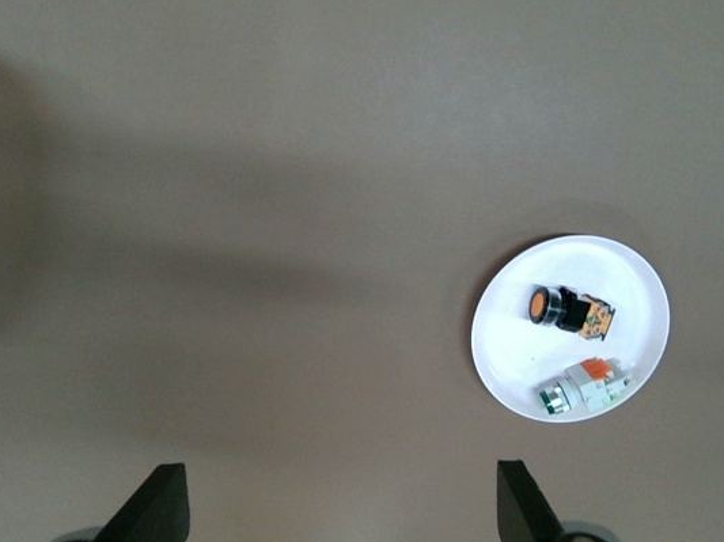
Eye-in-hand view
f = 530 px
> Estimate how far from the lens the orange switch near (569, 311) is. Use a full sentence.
The z-distance from the camera to the orange switch near (569, 311) is 46cm.
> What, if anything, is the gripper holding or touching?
Nothing visible
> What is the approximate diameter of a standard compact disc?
About 12 centimetres
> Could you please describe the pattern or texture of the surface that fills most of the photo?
The surface is a plain greyish brown, with soft, dark shadows across its left side.
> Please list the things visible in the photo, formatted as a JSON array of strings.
["round white plate", "black and orange component with a round orange end", "white and orange component with a round green and silver end", "dark gripper fingers", "plain greyish-brown surface"]
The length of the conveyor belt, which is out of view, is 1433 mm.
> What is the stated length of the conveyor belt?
The stated length of the conveyor belt is 1433 mm.
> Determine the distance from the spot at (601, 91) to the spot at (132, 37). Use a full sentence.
Between the spot at (601, 91) and the spot at (132, 37), the distance is 39cm.
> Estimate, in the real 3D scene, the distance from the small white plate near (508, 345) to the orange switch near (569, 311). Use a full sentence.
A string stretched from the small white plate near (508, 345) to the orange switch near (569, 311) would measure 7cm.
